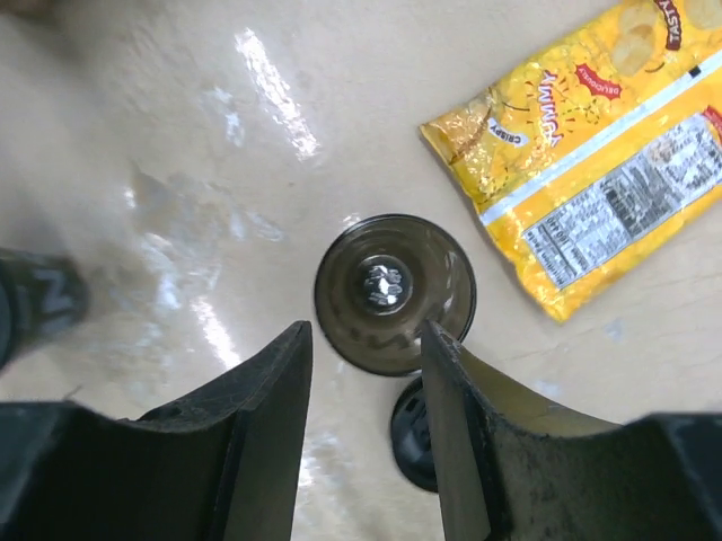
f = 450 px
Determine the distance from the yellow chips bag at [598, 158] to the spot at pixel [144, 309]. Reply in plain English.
344 mm
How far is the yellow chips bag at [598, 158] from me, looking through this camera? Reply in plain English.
Somewhere near 309 mm.
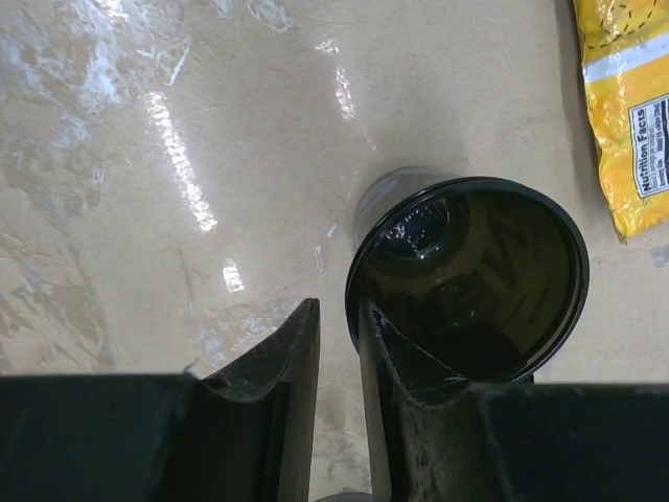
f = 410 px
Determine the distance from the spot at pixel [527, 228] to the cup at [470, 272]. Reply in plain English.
55 mm
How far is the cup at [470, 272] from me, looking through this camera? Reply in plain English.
Somewhere near 220 mm.
